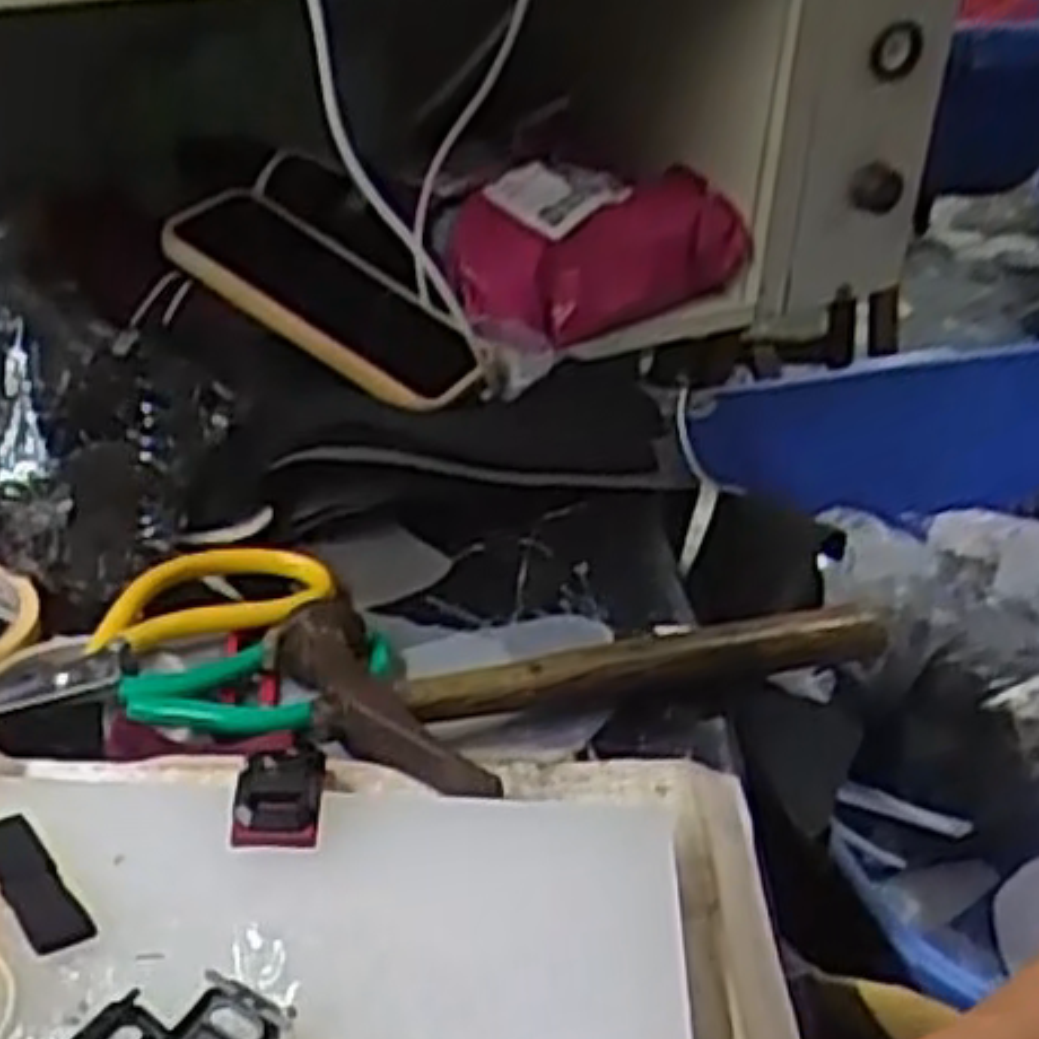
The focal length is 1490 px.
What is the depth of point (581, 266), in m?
0.76
